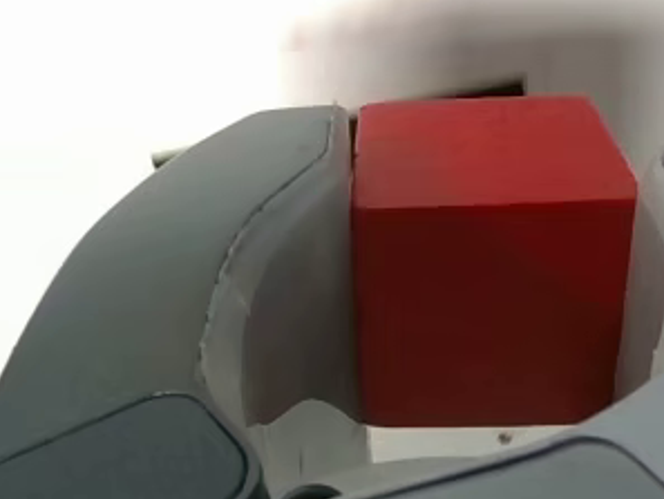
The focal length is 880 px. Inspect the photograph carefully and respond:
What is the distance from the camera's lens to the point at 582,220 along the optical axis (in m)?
0.111

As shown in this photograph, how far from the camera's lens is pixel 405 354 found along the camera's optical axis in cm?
12.4

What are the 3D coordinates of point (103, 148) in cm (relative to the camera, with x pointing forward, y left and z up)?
(22.7, 5.9, 2.6)

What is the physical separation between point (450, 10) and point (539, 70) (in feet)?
0.089

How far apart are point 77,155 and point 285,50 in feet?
0.208

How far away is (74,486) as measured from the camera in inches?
2.76

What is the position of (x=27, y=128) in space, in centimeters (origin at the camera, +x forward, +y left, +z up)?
(22.4, 7.8, 3.1)

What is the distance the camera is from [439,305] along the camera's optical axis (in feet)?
0.390

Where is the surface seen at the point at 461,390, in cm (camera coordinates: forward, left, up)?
(12.6, -1.8, -2.0)

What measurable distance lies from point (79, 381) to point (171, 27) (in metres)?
0.143

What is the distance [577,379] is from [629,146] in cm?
11.5

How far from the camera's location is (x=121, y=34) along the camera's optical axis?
0.208 metres

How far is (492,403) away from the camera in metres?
0.126

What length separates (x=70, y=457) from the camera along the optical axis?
7.3 centimetres

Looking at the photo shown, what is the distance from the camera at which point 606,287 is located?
115 millimetres

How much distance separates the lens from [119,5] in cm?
20.3

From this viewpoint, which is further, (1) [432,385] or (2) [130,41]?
(2) [130,41]

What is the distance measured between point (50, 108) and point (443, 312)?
140mm

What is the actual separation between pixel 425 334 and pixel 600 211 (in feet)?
0.095
